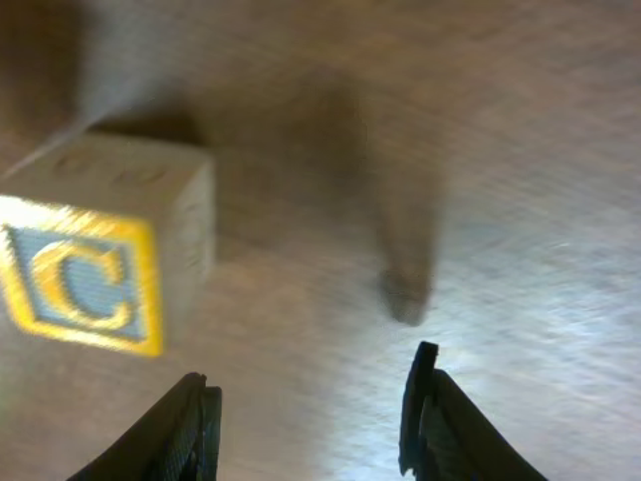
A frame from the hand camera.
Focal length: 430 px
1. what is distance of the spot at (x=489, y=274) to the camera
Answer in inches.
Approximately 3.8 in
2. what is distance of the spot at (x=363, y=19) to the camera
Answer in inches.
Approximately 2.8 in
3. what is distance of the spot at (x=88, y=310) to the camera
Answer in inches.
Approximately 3.1 in
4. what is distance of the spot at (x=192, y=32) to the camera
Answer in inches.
Approximately 2.9 in
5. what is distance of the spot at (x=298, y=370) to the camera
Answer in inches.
Approximately 4.7 in
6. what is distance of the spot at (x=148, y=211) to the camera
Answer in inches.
Approximately 2.8 in
